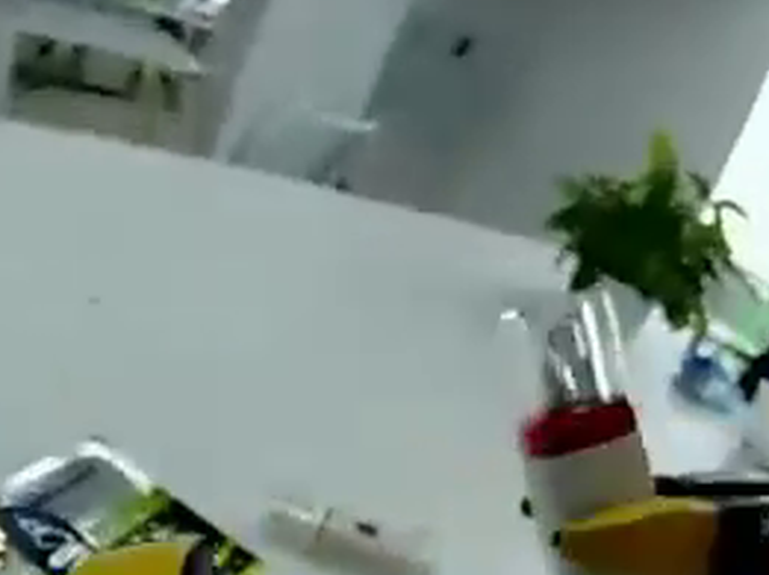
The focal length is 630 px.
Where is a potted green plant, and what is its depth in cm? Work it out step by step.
Pixel: (646, 231)
Edges: (560, 190), (732, 254)
Size in the image = sqrt((732 - 560)**2 + (254 - 190)**2) = 184 px
Real size ~ 33.5 cm
Distance from the camera = focal length * real size / size in the image = 630 * 33.5 / 184 = 114.7 cm
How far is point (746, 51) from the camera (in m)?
2.321
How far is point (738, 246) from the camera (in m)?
2.339
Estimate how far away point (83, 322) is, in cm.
49.9
